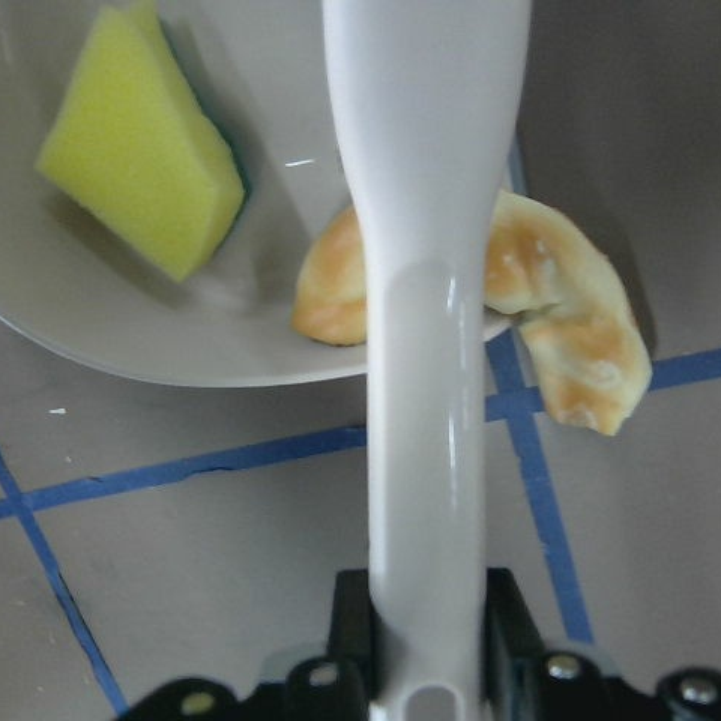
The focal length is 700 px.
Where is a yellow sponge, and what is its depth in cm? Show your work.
Position in the image: (134, 149)
Edge pixels: (76, 69), (241, 204)
Size in pixels = √((241 − 76)² + (204 − 69)²) = 213 px
Physical size ≈ 6.6 cm
Distance from the camera = focal length × physical size / size in pixels = 700 × 6.6 / 213 = 21.7 cm
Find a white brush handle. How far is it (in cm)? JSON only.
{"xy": [424, 71], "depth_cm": 11.3}
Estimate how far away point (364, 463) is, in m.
0.271
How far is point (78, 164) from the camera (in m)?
0.227
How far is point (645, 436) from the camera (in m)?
0.237
